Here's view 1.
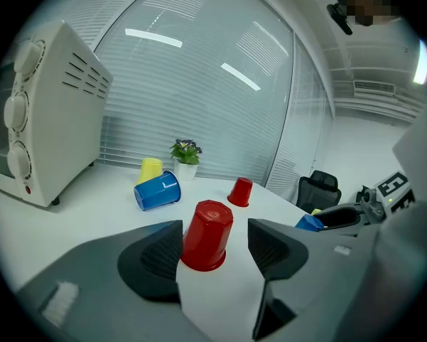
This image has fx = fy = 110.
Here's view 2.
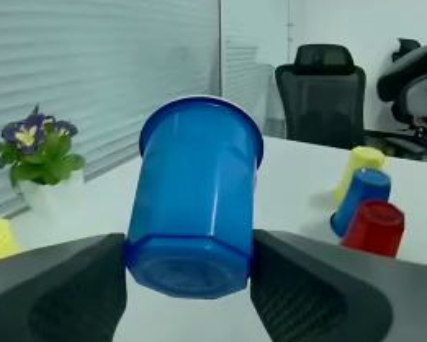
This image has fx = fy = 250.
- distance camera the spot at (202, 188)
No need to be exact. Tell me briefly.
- 0.10m, roughly.
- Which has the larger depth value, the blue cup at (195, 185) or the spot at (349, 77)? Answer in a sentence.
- My answer is the spot at (349, 77).
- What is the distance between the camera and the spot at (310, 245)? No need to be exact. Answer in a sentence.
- It's roughly 0.08m from the lens.
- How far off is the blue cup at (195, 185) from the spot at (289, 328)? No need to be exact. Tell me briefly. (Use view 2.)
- Approximately 0.06m.
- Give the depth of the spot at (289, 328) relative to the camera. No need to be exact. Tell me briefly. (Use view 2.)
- 0.08m, roughly.
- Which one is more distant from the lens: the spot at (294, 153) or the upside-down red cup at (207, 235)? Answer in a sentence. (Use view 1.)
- The spot at (294, 153) lies farther out.
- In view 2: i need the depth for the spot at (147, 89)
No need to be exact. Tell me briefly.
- Roughly 0.51m.
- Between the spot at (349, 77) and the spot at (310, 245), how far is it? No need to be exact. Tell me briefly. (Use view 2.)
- Best guess: 1.44m.
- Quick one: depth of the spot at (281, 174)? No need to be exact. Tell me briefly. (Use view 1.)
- Close to 0.82m.
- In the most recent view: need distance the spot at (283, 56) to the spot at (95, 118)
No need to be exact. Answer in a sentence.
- They're about 1.45m apart.
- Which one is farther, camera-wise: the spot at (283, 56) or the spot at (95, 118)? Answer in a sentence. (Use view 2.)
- The spot at (283, 56) sits farther back.
